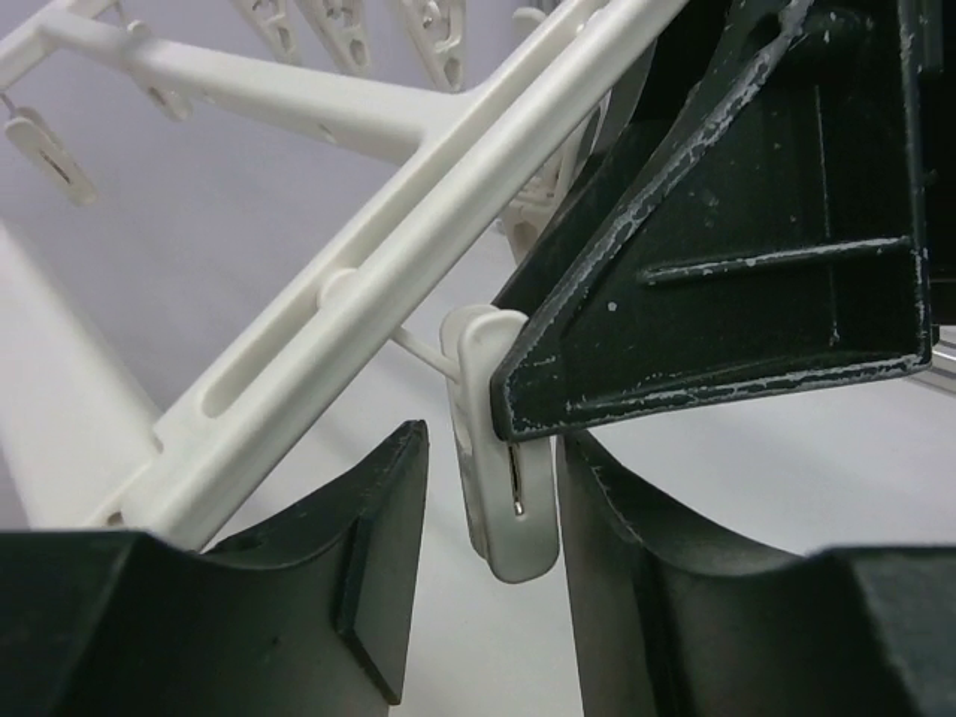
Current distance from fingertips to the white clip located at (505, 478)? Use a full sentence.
The distance separating the white clip located at (505, 478) from the fingertips is 35 mm.

